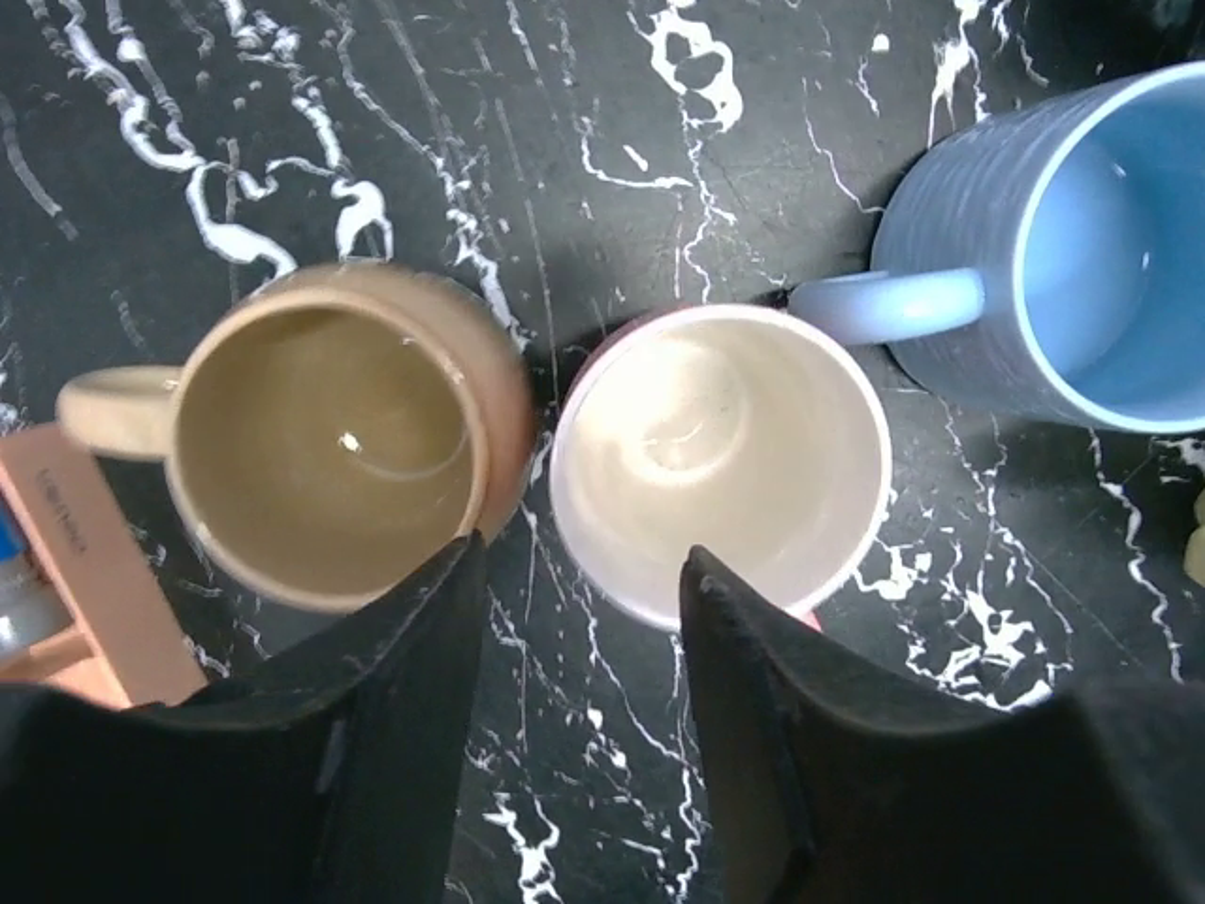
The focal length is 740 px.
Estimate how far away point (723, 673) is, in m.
0.092
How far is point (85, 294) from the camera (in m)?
0.267
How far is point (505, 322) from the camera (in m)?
0.269
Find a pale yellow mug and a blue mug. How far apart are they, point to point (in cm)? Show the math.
Pale yellow mug: pixel (345, 428), depth ≈ 26.9 cm
Blue mug: pixel (1102, 264), depth ≈ 25.6 cm
Difference across the image ≈ 27.5 cm
Depth difference = 26.9 − 25.6 = 1.3 cm
Straight-line distance = √(difference across the image² + depth difference²) = √(27.5² + 1.3²) = 27.5 cm
